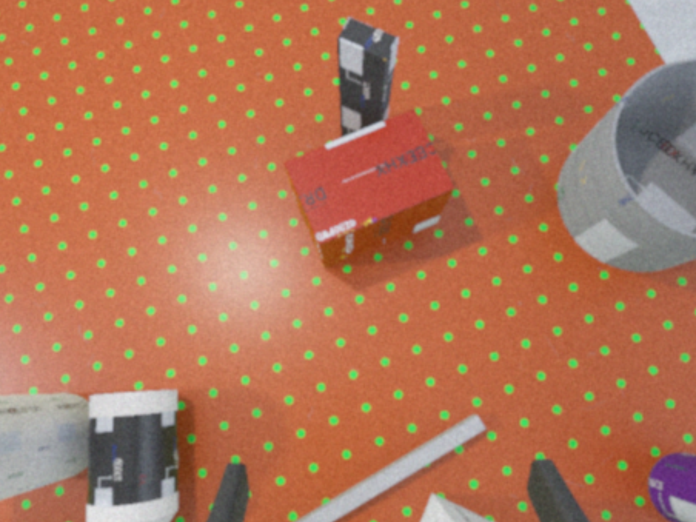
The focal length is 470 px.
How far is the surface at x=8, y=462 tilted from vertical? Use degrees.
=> 0 deg
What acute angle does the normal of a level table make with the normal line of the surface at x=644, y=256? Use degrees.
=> 89 deg
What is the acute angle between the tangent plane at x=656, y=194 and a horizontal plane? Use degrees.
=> 0 deg
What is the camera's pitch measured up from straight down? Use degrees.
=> 15 deg
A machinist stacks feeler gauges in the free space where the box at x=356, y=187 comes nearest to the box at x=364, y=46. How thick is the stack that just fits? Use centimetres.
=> 1.2 cm
